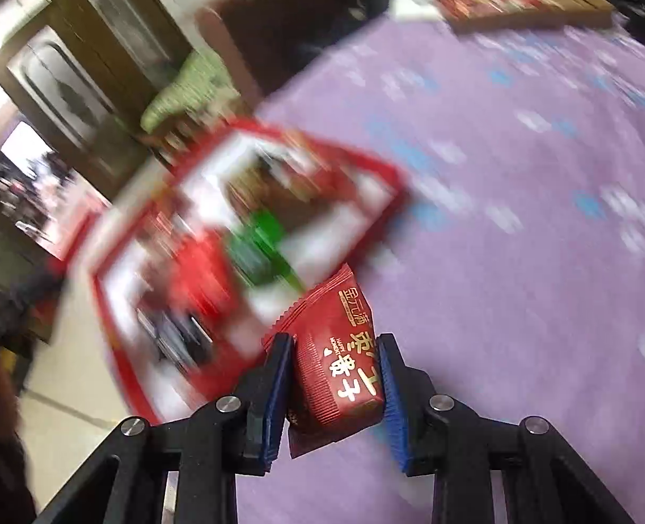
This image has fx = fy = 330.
Report the depth value at the small red snack pouch @ (339, 365). Measure in centimeters. Round it.
10
Please report the distance between the lens and point (328, 110). Measure in centimeters. Round it.
35
How far would I have to move to get from point (495, 335) to the purple floral cloth @ (561, 264) in a straight line, in centimeters? Round it.
7
Estimate the distance from the camera to the purple floral cloth @ (561, 264). Measure in centimeters. Round it.
17
Give me the depth of point (495, 335). Measure in centimeters. Round it.
16
